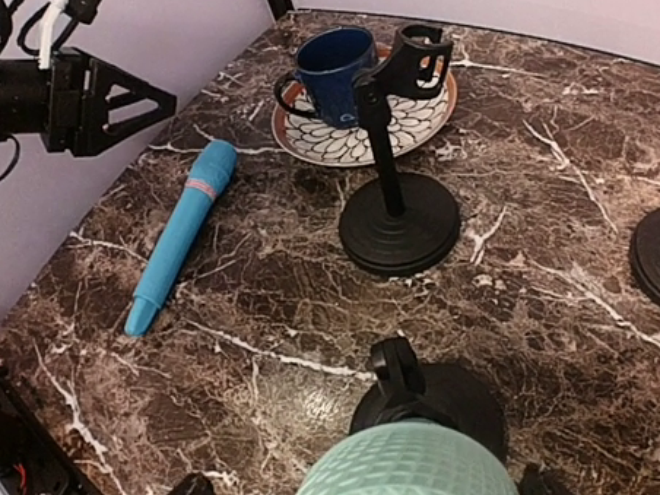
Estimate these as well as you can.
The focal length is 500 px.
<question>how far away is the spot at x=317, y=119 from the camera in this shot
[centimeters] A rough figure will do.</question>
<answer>57cm.</answer>
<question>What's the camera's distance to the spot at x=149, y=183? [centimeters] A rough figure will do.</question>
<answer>61cm.</answer>
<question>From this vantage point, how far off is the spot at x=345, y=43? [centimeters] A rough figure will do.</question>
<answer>53cm.</answer>
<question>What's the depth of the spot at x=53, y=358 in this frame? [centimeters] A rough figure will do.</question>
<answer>48cm.</answer>
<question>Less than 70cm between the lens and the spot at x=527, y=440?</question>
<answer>Yes.</answer>
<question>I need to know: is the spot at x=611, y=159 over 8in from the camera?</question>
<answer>Yes.</answer>
